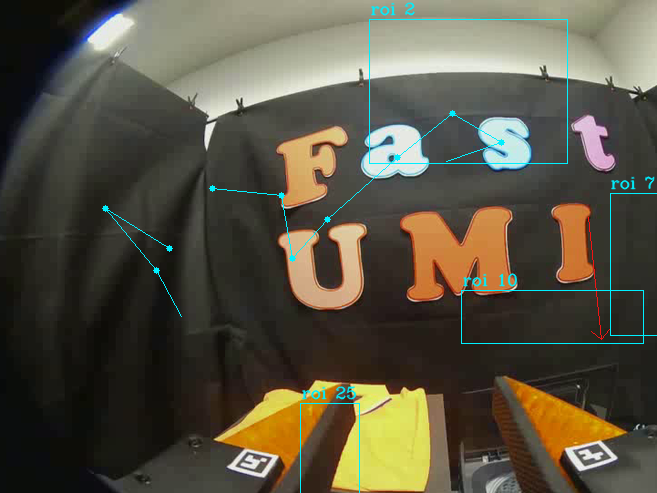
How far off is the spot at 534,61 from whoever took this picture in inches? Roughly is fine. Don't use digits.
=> Thirty-four inches.
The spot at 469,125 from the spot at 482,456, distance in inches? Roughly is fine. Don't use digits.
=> Forty-six inches.
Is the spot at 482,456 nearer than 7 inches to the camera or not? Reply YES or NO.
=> NO.
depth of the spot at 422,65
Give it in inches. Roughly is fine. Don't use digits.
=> Forty inches.
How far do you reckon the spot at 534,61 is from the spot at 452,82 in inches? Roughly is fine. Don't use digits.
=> Twenty inches.
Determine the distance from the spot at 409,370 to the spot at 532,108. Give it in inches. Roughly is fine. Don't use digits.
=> Forty-nine inches.
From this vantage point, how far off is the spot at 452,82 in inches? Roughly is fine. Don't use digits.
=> Thirty-seven inches.
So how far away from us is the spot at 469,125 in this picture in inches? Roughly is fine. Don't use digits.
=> Thirty-five inches.
